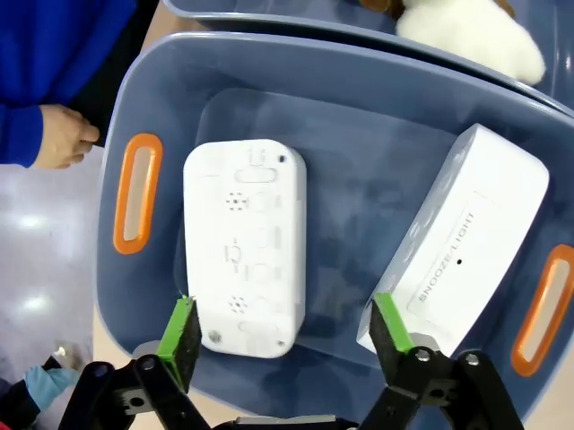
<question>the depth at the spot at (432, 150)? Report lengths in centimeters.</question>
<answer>20.5 centimeters</answer>
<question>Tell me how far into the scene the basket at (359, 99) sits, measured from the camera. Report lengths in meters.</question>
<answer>0.195 meters</answer>
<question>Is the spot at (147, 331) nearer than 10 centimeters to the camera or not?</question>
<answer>No</answer>
